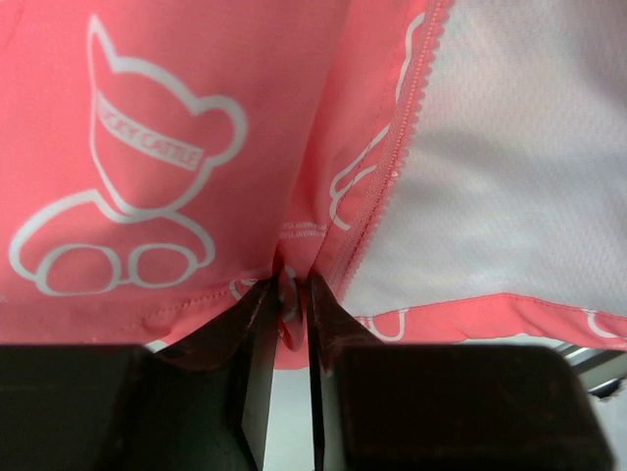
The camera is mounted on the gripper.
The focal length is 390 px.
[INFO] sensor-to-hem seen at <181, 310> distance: 15.5 cm
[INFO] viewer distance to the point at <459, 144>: 12.0 cm
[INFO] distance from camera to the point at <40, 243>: 13.4 cm
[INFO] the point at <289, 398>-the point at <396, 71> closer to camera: The point at <396, 71>
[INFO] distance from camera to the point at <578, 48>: 10.4 cm
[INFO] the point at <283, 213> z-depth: 13.3 cm
